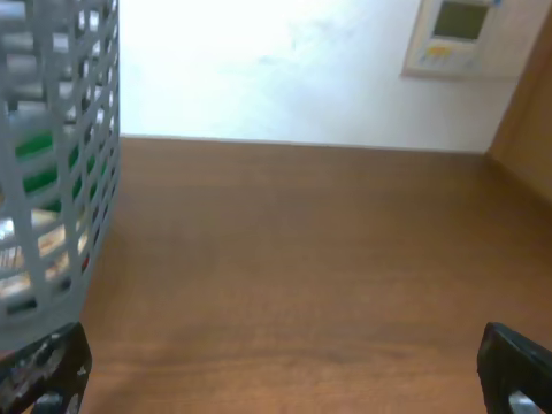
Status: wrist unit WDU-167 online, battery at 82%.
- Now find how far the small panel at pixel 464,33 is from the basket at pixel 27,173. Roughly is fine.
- about 25 in
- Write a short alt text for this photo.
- A brown wooden surface with a grey plastic basket on the left and a pale wall behind.
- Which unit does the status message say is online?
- The unit that is online is WDU-167.
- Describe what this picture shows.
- A mostly empty brown wooden surface is seen between two dark gripper tips, with a grey lattice basket holding some items on the left and a pale device with a dark screen on the wall at the upper right.
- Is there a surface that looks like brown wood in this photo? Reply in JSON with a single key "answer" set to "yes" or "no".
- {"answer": "yes"}
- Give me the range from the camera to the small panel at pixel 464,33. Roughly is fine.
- about 23 in
